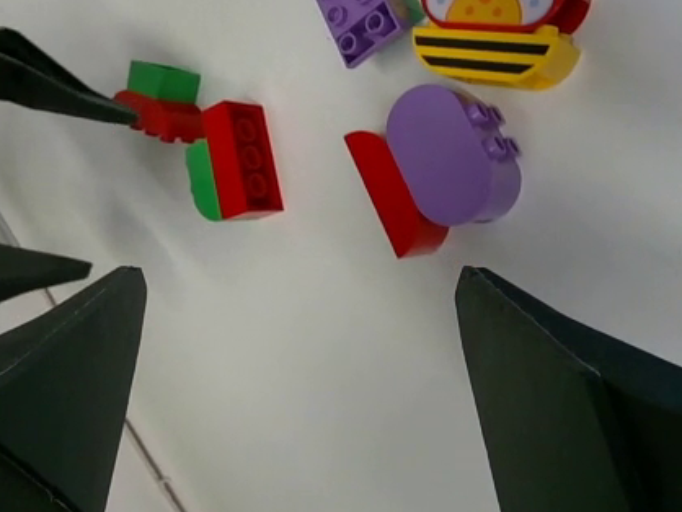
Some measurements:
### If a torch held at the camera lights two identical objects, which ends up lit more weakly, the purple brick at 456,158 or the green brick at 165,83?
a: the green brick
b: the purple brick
a: the green brick

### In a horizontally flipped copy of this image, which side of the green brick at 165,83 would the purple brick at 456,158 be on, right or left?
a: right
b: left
b: left

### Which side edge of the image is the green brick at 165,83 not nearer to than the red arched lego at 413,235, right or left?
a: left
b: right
b: right

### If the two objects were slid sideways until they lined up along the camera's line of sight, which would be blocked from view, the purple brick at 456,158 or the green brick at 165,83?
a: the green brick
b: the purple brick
a: the green brick

